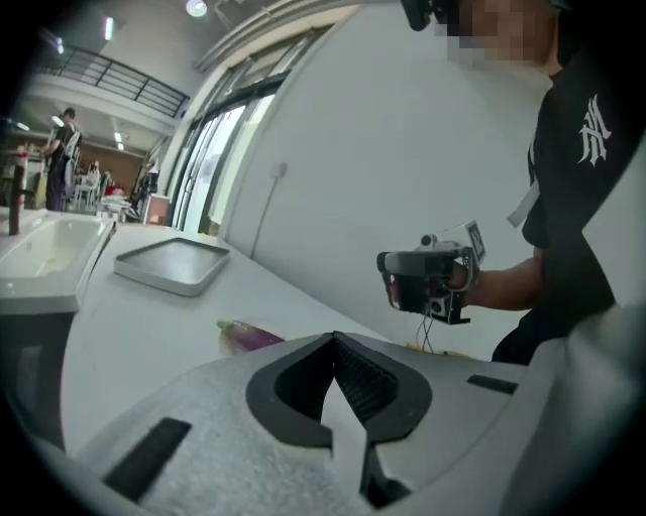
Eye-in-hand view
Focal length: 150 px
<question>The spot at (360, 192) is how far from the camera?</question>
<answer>69.5 centimeters</answer>
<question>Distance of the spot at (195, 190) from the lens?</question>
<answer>175.6 centimeters</answer>
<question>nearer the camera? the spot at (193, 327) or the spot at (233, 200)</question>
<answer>The spot at (193, 327)</answer>
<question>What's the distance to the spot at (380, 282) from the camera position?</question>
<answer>66.5 centimeters</answer>
